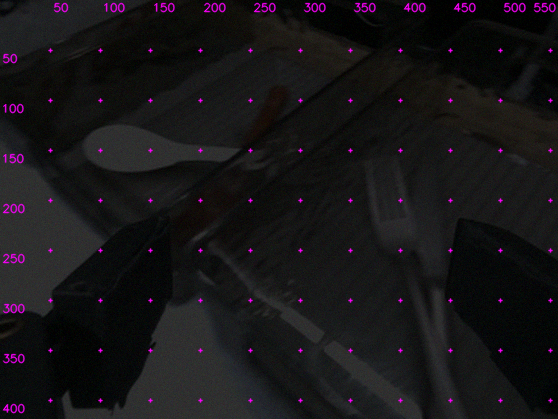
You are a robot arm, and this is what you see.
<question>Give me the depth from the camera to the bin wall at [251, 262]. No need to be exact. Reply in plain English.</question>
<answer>About 20 centimeters from the camera.</answer>
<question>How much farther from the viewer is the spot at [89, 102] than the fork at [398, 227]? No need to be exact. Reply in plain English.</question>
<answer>Around 4 centimeters, I think.</answer>
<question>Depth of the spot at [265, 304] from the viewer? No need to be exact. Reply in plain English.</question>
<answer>Depth: 21 centimeters.</answer>
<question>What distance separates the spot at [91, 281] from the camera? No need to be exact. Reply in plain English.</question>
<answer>Maybe 6 centimeters.</answer>
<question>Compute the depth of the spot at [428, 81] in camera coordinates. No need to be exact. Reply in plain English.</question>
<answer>It's 26 centimeters away.</answer>
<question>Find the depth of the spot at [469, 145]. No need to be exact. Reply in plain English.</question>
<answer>The camera is 29 centimeters from the spot at [469, 145].</answer>
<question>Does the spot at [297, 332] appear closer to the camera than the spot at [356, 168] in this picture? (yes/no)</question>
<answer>Yes</answer>
